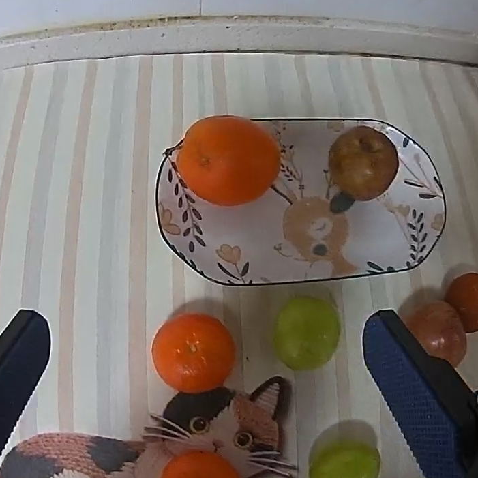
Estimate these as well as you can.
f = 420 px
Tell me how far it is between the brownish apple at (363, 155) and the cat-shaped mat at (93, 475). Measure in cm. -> 36.2 cm.
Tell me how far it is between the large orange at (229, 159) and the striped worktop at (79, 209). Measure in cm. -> 15.9 cm.
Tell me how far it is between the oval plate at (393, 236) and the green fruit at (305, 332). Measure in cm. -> 14.0 cm.
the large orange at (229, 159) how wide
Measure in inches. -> 3.2 in.
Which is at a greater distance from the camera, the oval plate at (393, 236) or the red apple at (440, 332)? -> The oval plate.
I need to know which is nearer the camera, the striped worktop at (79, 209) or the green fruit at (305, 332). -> The green fruit.
